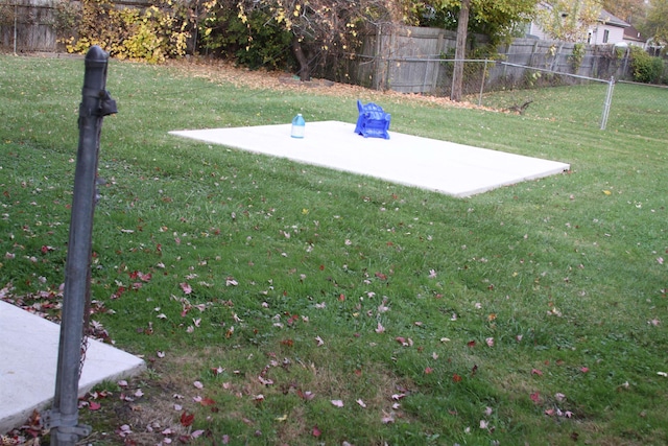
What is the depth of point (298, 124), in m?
10.172
